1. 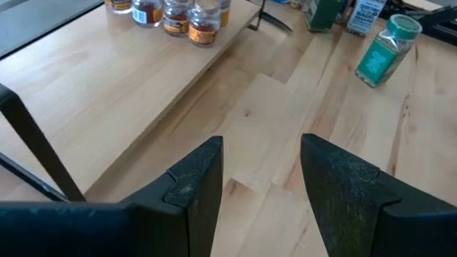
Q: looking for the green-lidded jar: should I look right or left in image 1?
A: Right
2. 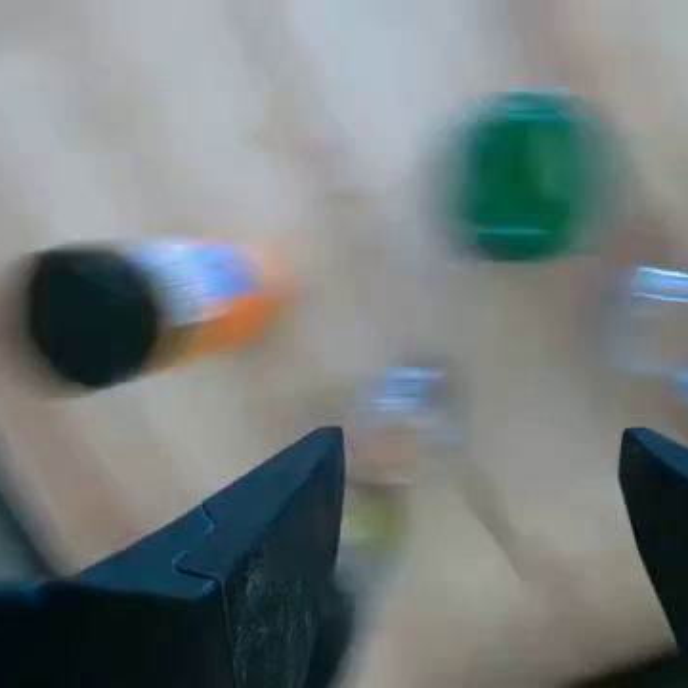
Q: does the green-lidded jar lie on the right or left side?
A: Right
